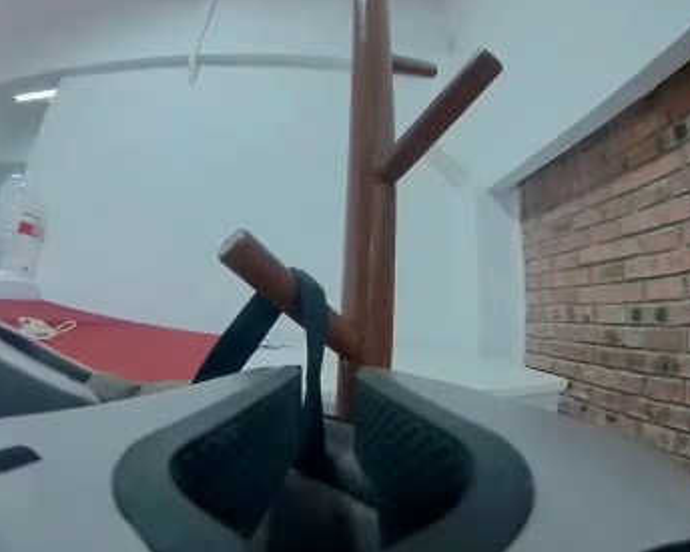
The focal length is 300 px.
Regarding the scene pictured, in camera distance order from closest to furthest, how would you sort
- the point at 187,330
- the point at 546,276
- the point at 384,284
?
the point at 384,284 < the point at 546,276 < the point at 187,330

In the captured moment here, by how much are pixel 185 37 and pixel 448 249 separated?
1797 mm

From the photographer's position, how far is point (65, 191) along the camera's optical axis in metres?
1.20

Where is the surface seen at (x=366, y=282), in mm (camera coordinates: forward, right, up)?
(180, 12, -4)

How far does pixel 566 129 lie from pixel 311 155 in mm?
998

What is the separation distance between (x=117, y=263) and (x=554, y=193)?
1834 millimetres

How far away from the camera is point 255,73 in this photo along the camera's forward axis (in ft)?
4.30

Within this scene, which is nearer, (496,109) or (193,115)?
(496,109)

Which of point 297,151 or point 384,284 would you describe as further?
point 297,151

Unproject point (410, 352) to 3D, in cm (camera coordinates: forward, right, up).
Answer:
(107.9, 22.9, -27.1)

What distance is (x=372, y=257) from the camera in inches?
7.12

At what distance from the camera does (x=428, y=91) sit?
135.7cm

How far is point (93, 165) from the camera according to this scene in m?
1.22

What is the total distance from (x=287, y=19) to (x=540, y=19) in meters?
1.29

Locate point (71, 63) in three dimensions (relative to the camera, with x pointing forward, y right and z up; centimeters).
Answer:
(119.4, -170.1, 125.4)

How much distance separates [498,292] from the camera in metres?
1.16

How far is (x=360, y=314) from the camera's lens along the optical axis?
17.8 cm

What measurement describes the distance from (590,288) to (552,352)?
270 mm

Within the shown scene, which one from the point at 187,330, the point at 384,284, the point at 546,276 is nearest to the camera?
the point at 384,284

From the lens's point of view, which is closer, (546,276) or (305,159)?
(546,276)

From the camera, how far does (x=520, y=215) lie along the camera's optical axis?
1.18 metres

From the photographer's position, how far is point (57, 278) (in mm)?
1180

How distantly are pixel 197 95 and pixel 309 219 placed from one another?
2.934 feet
